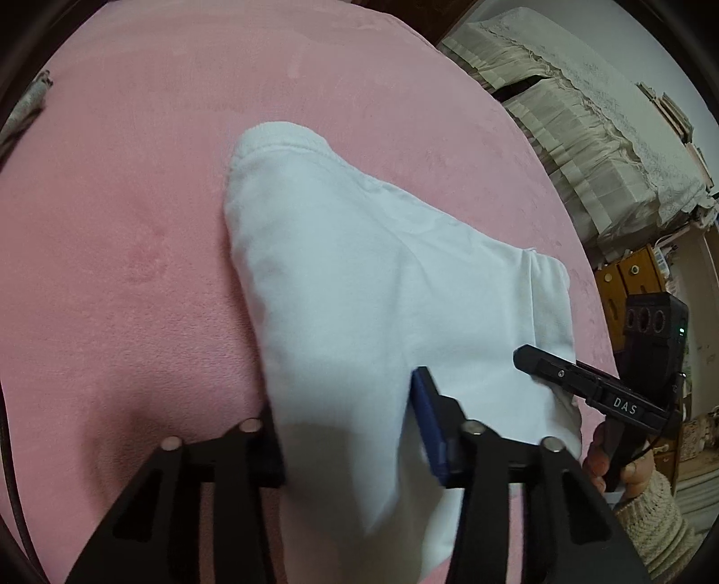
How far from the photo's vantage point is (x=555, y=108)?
2.264 ft

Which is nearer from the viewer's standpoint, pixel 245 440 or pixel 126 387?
pixel 245 440

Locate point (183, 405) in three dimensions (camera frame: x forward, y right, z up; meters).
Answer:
(0.114, -0.089, -0.051)

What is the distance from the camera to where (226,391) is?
0.419ft

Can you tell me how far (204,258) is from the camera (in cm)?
14.3

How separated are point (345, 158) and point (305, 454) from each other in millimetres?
232

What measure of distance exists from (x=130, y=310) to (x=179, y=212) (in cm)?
7.1

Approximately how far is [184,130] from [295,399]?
0.234 meters

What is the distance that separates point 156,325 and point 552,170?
1213 millimetres

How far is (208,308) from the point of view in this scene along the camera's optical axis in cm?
13.5

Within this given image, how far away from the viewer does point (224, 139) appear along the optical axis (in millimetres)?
180

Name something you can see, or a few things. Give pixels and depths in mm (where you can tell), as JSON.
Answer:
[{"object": "pink blanket-covered bed", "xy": [126, 252], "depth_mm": 121}, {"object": "white fleece garment", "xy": [382, 288]}]

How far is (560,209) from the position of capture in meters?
0.462

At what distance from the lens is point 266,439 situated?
0.083 metres

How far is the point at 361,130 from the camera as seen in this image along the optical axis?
10.02 inches

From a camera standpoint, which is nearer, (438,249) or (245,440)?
(245,440)

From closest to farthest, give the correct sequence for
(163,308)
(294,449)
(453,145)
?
(294,449), (163,308), (453,145)

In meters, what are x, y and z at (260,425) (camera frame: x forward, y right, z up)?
(0.083, -0.033, -0.040)
